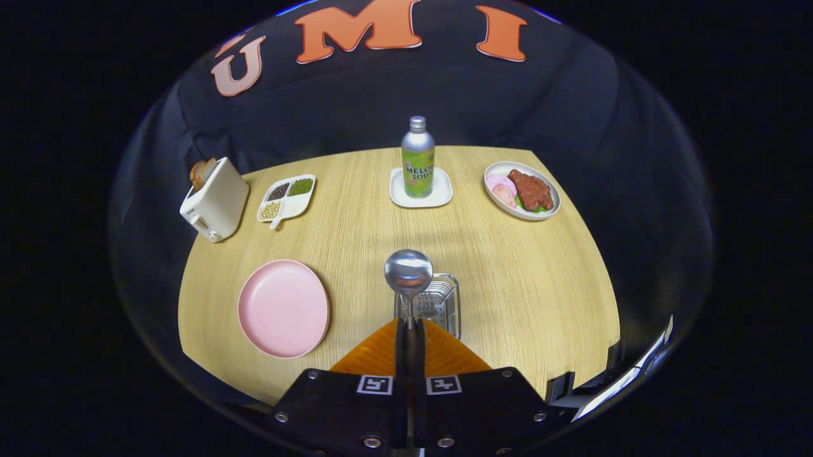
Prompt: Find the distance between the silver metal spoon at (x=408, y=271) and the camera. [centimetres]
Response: 15.6

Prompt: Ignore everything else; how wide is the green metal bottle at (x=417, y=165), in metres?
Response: 0.056

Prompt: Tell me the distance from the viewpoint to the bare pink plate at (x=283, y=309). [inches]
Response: 11.8

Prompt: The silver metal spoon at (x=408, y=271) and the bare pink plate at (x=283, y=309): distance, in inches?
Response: 11.5

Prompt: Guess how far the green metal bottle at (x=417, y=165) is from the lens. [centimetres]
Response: 34.7

